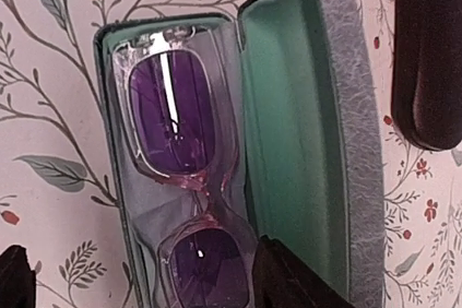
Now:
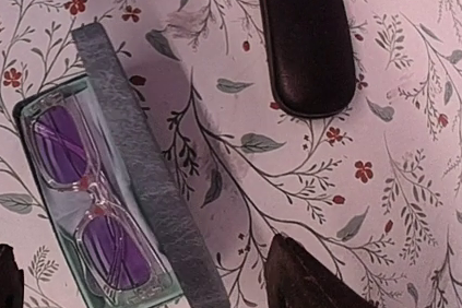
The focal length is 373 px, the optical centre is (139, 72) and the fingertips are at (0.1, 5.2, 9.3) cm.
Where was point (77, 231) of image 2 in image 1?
[165, 240]
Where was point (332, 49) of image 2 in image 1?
[461, 84]
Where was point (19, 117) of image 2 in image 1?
[100, 47]
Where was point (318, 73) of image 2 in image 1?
[446, 105]
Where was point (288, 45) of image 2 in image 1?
[430, 64]
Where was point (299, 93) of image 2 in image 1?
[423, 117]
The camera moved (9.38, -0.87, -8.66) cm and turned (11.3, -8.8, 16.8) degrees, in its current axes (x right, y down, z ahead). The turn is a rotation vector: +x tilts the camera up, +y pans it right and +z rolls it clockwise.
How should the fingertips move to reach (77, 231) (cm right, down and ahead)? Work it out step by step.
Same point in image 1: (165, 240)
Lens distortion: significant, but it mostly cancels in the depth
Corrected for the turn = (165, 240) rotated by (-11.3, 8.8, -16.8) degrees = (297, 319)
Parallax in x = 297 - 77 = 220 px
Pixels from centre = 297 - 139 = 158 px
Depth = (focal length × move right - pixels from centre × move ahead) / parallax = (373 × 9.38 - 158 × (-8.66)) / 220 = (3498.74 - (-1368.28)) / 220 = 4867.02 / 220 = 22.1 cm
Right of the camera ≈ -4.0 cm
Down from the camera ≈ 10.1 cm
Offset = (right, down, depth) - fingertips = (-4.0, 10.1, 22.1) - (0.1, 5.2, 9.3) = (-4.1, 4.9, 12.8) cm
If I closed now, would that point be between the fingertips? no
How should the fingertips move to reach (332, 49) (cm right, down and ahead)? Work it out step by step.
Same point in image 1: (461, 84)
Lens distortion: too large to triangulate
Depth ≈ 22.7 cm
Right of the camera ≈ 12.9 cm
Down from the camera ≈ -1.6 cm
Offset = (right, down, depth) - fingertips = (12.9, -1.6, 22.7) - (0.1, 5.2, 9.3) = (12.8, -6.8, 13.4) cm
If I closed now, would that point be between the fingertips? no
